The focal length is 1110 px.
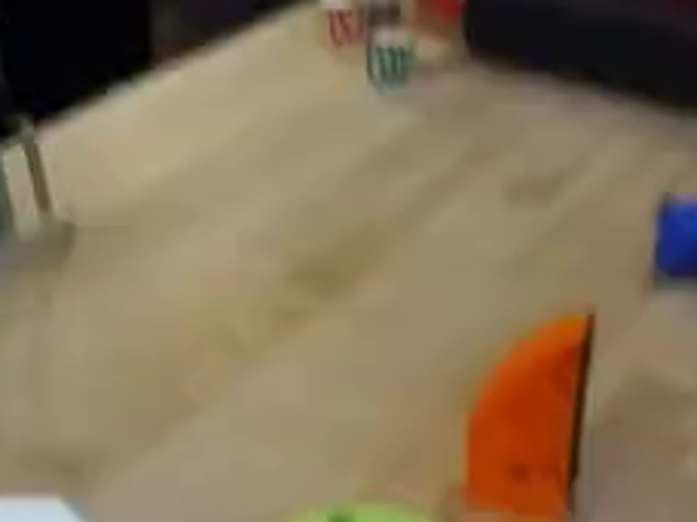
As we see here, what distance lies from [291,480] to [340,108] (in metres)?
0.412

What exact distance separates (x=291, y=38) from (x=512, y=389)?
23.88 inches

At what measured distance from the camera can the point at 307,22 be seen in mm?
984

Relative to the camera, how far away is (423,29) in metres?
0.955

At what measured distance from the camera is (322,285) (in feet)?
1.934

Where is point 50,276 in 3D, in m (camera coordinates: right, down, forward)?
(-0.165, 0.008, 0.609)

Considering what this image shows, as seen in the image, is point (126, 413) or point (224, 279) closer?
point (126, 413)

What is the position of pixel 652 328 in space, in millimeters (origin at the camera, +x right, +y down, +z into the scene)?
(145, 33, 544)

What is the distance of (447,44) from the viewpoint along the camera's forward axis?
0.922m

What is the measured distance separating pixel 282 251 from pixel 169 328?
9.5cm

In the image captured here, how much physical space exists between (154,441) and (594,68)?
47.1 centimetres

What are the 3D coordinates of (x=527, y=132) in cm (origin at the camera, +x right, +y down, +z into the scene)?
(11.7, -8.4, 76.0)

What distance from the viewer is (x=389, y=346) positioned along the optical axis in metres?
0.537

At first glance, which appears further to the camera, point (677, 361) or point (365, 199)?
point (365, 199)

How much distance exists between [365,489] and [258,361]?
108mm

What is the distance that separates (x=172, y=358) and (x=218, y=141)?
263mm

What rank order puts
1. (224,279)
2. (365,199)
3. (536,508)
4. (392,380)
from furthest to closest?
(365,199) → (224,279) → (392,380) → (536,508)

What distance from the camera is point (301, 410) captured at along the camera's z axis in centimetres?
49.4

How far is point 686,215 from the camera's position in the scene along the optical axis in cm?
57.3

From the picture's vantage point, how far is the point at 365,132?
77.0cm

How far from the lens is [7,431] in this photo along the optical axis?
0.485 m

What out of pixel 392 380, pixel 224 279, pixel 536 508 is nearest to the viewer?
pixel 536 508
